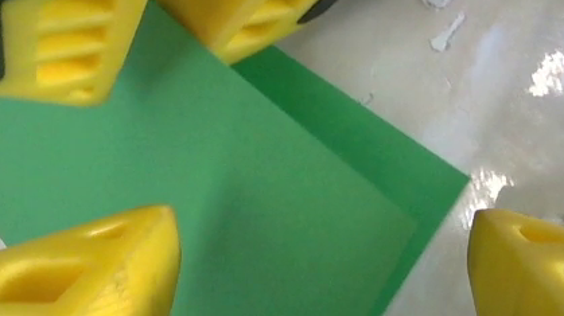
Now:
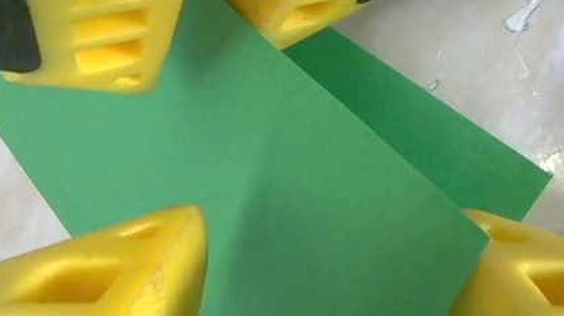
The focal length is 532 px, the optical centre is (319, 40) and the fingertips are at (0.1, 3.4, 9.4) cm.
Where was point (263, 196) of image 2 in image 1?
[212, 199]
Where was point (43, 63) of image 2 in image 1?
[6, 75]
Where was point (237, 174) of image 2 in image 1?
[188, 179]
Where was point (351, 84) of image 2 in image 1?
[294, 97]
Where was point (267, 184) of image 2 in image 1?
[216, 188]
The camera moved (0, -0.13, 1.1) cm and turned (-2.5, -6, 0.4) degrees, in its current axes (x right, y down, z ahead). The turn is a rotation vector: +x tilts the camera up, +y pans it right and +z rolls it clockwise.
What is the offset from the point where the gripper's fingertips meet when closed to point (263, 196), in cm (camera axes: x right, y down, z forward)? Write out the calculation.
In image 1: (212, 199)
Lens distortion: small
Corrected for the turn = (212, 199) rotated by (2.5, 6, -0.4) degrees = (271, 172)
Parallax in y = 172 - 196 = -24 px
Pixels from centre = 172 - 40 = 132 px
Depth = (focal length * move down - pixels from centre * move ahead) / parallax = (532 * (-0.13) - 132 * 1.1) / (-24) = (-69.16 - 145.2) / (-24) = -214.36 / (-24) = 8.9 cm
Right of the camera = (x - centre x) * depth / focal length = (263 - 319) * 8.9 / 532 = -0.9 cm
Down from the camera = (y - centre y) * depth / focal length = (196 - 40) * 8.9 / 532 = 2.6 cm
From the fingertips = (right, down, depth) - fingertips = (-0.9, 2.6, 8.9) - (0.1, 3.4, 9.4) = (-1.0, -0.8, -0.5) cm
Is that point where the fingertips would close? yes
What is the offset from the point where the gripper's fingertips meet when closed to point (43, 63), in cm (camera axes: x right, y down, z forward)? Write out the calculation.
In image 1: (6, 75)
Lens distortion: small
Corrected for the turn = (6, 75) rotated by (2.5, 6, -0.4) degrees = (78, 52)
Parallax in x = 78 - 43 = 35 px
Pixels from centre = 78 - 319 = -241 px
Depth = (focal length * move right - pixels from centre * move ahead) / parallax = (532 * 0 - (-241) * 1.1) / 35 = (0 - (-265.1)) / 35 = 265.1 / 35 = 7.6 cm
Right of the camera = (x - centre x) * depth / focal length = (43 - 319) * 7.6 / 532 = -3.9 cm
Down from the camera = (y - centre y) * depth / focal length = (63 - 40) * 7.6 / 532 = 0.3 cm
From the fingertips = (right, down, depth) - fingertips = (-3.9, 0.3, 7.6) - (0.1, 3.4, 9.4) = (-4.0, -3.1, -1.8) cm
Is that point where the fingertips would close? no
